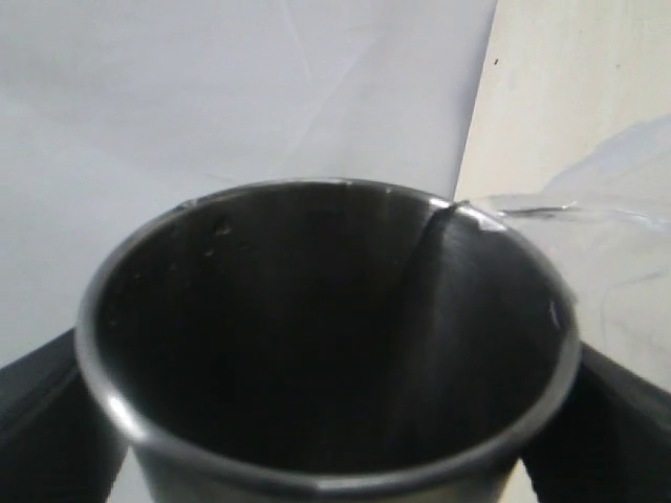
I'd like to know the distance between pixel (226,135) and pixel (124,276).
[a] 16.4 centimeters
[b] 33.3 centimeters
[b] 33.3 centimeters
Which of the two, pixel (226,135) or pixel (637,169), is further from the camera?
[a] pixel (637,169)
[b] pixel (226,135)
[b] pixel (226,135)
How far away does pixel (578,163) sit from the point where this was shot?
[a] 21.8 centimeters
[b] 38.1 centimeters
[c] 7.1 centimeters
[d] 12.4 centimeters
[b] 38.1 centimeters
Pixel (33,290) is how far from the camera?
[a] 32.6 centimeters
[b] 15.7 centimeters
[a] 32.6 centimeters
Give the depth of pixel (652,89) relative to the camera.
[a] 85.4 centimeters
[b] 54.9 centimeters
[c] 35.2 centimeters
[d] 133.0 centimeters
[c] 35.2 centimeters
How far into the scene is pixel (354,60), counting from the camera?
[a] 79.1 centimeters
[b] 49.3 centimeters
[b] 49.3 centimeters
